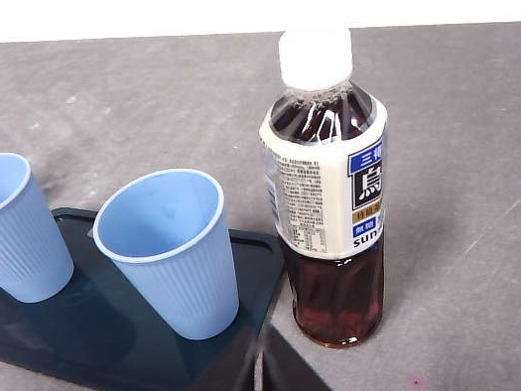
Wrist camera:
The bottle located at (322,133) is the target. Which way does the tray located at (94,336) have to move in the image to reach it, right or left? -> right
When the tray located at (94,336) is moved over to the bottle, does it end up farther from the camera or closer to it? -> closer
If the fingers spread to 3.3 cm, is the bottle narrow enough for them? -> no
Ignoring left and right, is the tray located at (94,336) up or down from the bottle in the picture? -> down
